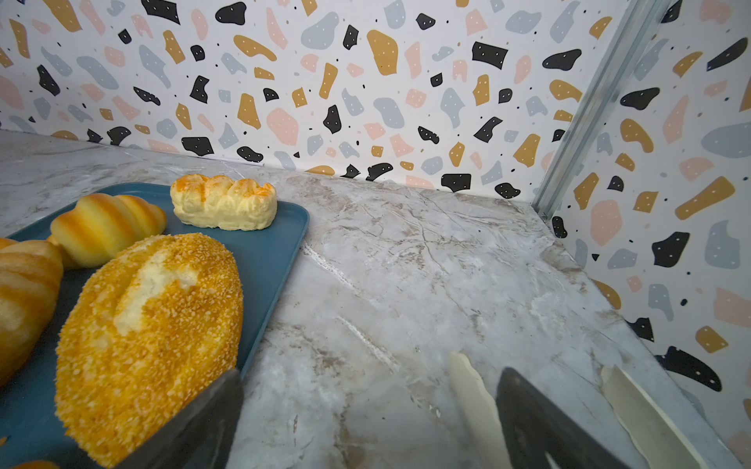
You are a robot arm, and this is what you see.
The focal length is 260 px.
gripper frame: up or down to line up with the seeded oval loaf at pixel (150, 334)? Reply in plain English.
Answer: Shift down.
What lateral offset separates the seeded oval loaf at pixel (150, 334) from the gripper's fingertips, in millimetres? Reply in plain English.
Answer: Should be 127 mm to the left.
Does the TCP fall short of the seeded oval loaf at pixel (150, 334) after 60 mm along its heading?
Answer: No.
